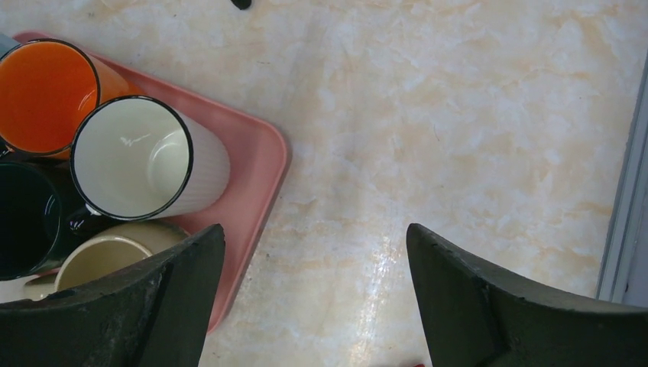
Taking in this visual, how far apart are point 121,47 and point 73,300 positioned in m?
0.353

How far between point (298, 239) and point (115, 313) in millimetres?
257

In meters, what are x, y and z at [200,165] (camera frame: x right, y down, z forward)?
(-0.092, -0.015, 0.246)

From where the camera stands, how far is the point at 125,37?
336 millimetres

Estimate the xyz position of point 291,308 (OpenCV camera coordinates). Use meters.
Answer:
(-0.032, 0.119, 0.320)

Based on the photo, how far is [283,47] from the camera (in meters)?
0.332

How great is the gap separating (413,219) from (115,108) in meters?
0.268

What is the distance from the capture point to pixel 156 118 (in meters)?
0.256

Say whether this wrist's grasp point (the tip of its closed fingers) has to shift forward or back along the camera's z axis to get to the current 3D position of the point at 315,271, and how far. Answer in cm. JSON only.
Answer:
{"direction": "forward", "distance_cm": 17.2}

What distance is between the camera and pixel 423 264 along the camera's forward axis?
12.5cm

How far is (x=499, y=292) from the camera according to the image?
0.076m

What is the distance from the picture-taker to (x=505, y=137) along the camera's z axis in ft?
1.057

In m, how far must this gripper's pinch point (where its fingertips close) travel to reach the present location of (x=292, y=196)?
0.178

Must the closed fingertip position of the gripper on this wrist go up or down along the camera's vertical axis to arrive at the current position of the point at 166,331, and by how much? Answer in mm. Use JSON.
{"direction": "down", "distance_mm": 20}

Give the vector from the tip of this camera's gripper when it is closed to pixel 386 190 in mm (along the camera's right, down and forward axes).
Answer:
(64, -16, 174)

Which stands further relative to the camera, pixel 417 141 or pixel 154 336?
pixel 417 141

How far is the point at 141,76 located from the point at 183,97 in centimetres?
4.4

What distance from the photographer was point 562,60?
12.77 inches

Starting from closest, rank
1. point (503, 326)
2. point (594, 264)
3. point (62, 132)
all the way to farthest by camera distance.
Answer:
point (503, 326) < point (62, 132) < point (594, 264)

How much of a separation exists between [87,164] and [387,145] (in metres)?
0.251

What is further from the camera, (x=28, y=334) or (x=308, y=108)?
(x=308, y=108)

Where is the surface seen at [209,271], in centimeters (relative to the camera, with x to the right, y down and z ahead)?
(-4.4, 3.3, 12.6)

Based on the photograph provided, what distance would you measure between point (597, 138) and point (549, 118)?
0.164 feet

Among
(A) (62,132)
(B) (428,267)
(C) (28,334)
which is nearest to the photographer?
(C) (28,334)

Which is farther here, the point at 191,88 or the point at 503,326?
the point at 191,88

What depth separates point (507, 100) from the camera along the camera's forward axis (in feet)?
1.062

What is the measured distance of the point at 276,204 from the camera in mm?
325
